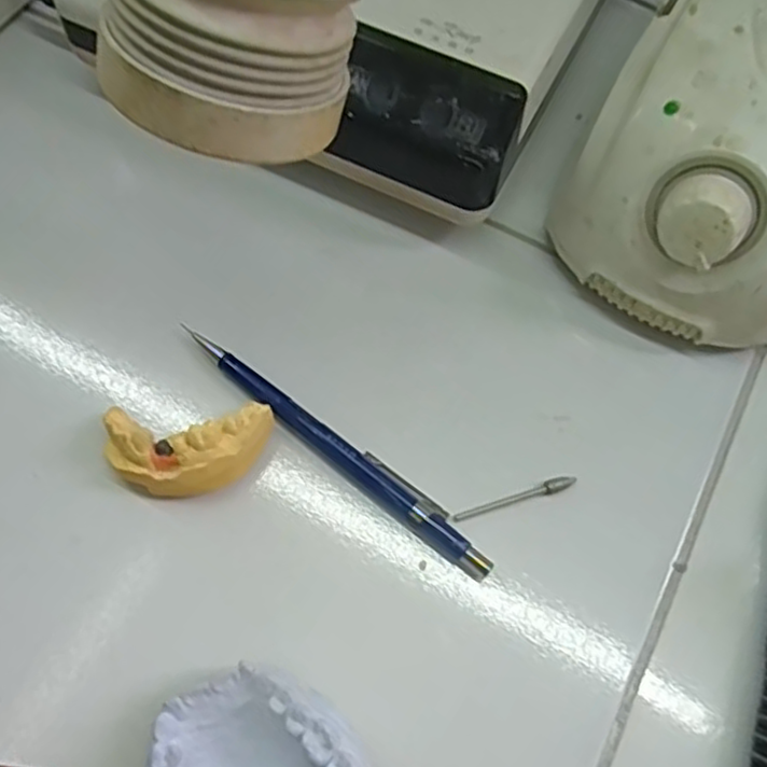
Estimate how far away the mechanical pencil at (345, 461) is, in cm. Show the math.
Opposite edges: (184, 325), (491, 571)
True size across the line of sight ≈ 14.0 cm
Size in pixels = sqrt((491 - 184)^2 + (571 - 325)^2) = 393 px
Focal length ≈ 730 px
Depth = focal length * true size / size in pixels = 730 * 14.0 / 393 = 26.0 cm
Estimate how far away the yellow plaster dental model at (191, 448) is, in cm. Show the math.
Opposite edges: (104, 447), (268, 441)
True size across the line of sight ≈ 5.5 cm
Size in pixels = sqrt((268 - 104)^2 + (447 - 441)^2) = 164 px
Depth = focal length * true size / size in pixels = 730 * 5.5 / 164 = 24.5 cm
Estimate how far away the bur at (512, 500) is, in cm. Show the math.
Opposite edges: (454, 523), (575, 477)
True size across the line of sight ≈ 4.6 cm
Size in pixels = sqrt((575 - 454)^2 + (523 - 477)^2) = 129 px
Depth = focal length * true size / size in pixels = 730 * 4.6 / 129 = 26.0 cm
